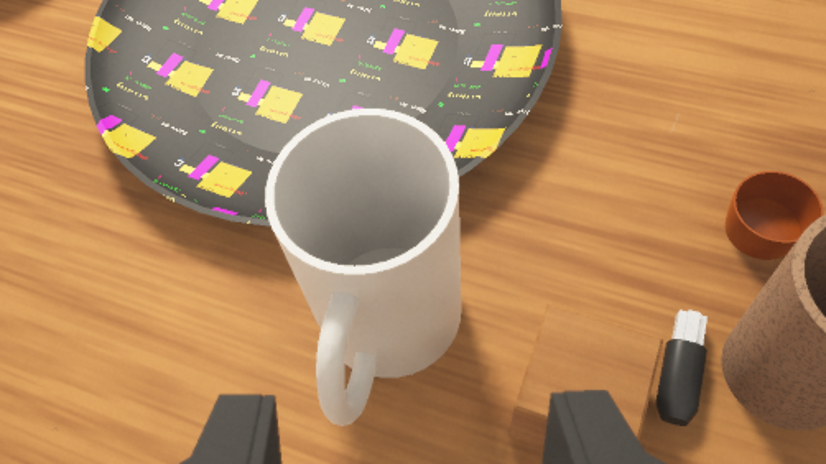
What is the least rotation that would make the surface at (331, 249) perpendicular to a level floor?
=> 0°.
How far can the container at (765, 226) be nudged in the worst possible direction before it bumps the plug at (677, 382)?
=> 4 centimeters.
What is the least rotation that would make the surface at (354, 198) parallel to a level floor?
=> 90°.
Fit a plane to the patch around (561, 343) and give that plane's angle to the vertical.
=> 90°.
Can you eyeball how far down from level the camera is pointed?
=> 61°.
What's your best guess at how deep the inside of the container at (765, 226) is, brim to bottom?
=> 2 centimeters.
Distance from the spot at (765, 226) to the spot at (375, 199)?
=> 19 centimeters.
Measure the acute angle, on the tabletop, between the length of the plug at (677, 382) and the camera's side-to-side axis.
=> 73°.
